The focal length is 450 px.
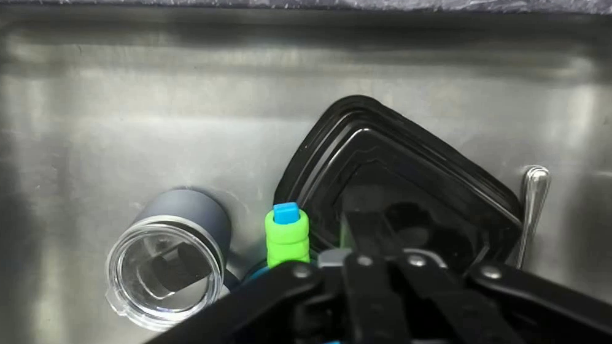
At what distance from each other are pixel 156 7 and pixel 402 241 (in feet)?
0.91

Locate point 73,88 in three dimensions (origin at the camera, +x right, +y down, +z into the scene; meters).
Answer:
(-0.212, -0.076, 0.405)

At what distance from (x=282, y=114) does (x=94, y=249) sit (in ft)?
0.76

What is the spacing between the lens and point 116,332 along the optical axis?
18.20 inches

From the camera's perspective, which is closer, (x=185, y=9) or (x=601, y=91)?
(x=185, y=9)

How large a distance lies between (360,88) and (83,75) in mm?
251

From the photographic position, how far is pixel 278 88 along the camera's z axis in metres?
0.42

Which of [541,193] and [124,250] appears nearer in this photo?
[124,250]

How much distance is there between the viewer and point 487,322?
0.09 meters

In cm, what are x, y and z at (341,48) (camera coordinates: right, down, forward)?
(3.1, -11.0, 40.6)

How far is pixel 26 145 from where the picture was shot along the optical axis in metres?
0.40

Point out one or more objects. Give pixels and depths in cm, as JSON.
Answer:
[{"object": "spoon", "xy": [534, 192], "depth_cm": 42.8}, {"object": "black container", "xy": [402, 161], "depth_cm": 38.5}]

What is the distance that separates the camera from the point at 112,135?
42.0 cm

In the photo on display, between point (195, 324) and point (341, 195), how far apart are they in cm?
30.5

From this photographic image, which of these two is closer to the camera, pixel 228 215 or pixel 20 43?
pixel 20 43

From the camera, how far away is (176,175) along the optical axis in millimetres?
434

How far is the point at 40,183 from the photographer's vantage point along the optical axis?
1.356 ft

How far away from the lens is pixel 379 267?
0.12 m
